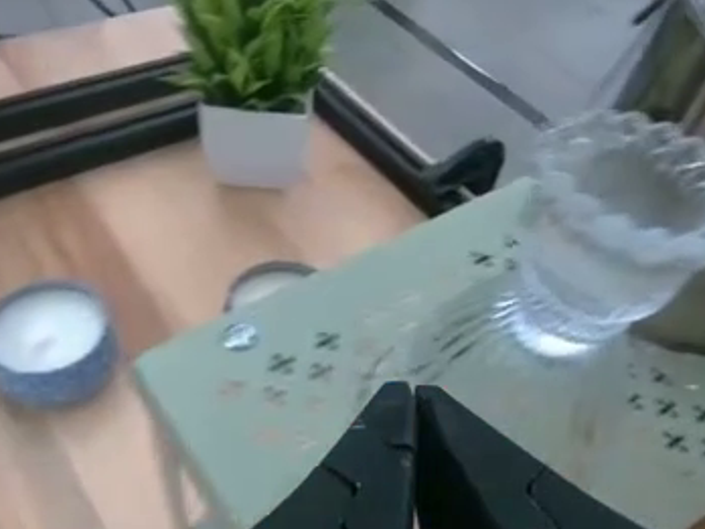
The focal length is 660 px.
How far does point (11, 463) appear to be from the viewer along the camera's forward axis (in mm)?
304

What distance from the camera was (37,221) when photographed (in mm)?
408

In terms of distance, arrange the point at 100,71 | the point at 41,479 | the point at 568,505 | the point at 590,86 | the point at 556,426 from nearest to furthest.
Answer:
the point at 568,505 < the point at 556,426 < the point at 41,479 < the point at 100,71 < the point at 590,86

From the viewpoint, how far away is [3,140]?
44.8 cm

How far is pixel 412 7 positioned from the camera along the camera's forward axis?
8.606 ft

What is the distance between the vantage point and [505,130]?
84.80 inches

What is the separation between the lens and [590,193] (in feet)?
0.513

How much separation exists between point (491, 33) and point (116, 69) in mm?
2276

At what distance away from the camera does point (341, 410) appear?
0.172 metres

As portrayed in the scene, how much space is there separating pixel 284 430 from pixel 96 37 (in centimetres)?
48.5

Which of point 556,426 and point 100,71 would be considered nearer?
point 556,426

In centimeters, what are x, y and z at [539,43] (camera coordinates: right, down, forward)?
(71.6, -84.0, 255.6)

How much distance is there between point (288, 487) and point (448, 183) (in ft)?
1.090

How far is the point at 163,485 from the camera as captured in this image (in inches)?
12.06

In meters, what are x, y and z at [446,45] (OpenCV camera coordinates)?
(0.345, -0.796, 2.449)

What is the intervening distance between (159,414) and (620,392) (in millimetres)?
130

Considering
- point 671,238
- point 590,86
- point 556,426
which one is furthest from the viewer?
point 590,86

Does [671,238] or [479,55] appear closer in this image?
[671,238]

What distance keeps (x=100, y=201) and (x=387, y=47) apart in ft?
6.989

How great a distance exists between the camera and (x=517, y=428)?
0.176m

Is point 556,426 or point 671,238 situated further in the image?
point 556,426

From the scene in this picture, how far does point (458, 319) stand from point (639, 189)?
65 mm

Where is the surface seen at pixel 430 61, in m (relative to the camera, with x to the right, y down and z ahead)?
(0.277, -0.716, 2.378)
